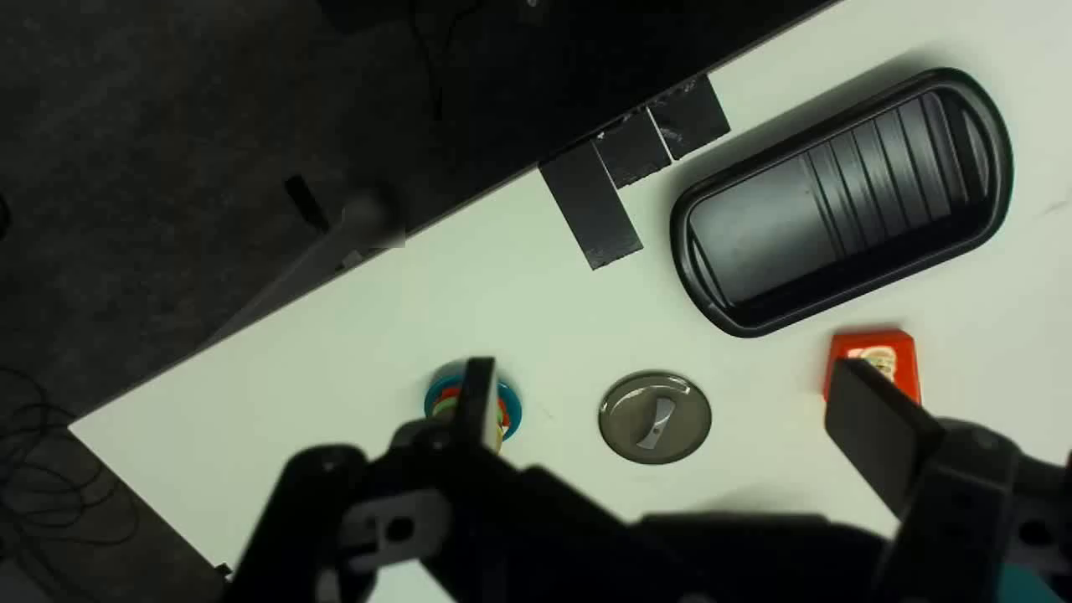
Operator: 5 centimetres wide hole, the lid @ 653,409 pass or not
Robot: no
